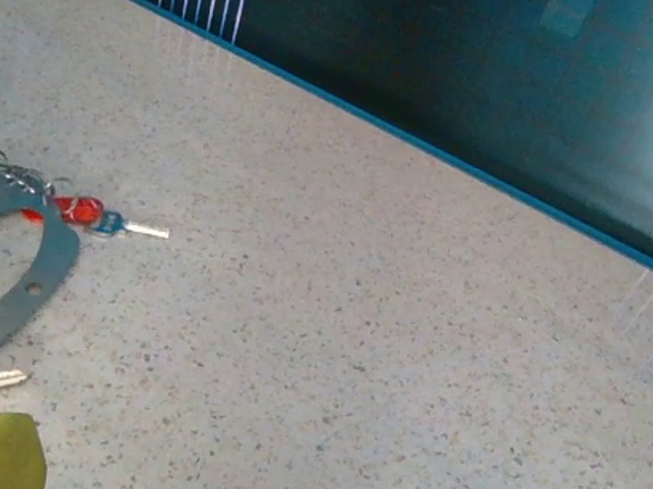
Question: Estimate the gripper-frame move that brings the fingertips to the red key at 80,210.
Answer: Left: 16.9 cm, down: 10.3 cm and forward: 29.0 cm.

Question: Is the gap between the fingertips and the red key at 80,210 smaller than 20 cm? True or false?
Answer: False.

